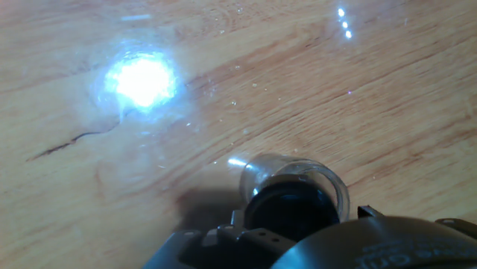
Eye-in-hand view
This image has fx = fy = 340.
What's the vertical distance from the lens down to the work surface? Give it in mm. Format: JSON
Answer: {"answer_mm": 327}
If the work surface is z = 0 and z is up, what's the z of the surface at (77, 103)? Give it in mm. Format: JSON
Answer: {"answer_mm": 0}
